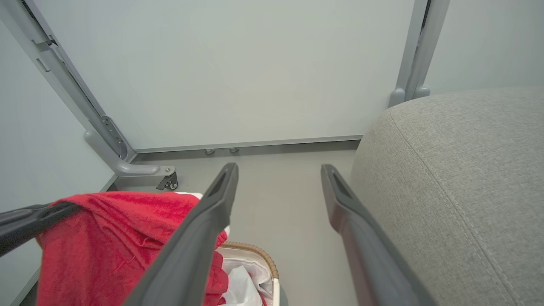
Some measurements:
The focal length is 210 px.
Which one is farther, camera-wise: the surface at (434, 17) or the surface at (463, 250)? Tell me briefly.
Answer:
Farther: the surface at (434, 17)
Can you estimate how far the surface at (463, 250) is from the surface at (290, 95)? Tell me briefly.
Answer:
Best guess: 52.4 cm.
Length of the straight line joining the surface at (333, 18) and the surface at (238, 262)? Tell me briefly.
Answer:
I'd say 57.9 cm.
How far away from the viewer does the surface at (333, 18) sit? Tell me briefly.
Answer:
The surface at (333, 18) sits about 49.0 cm away.
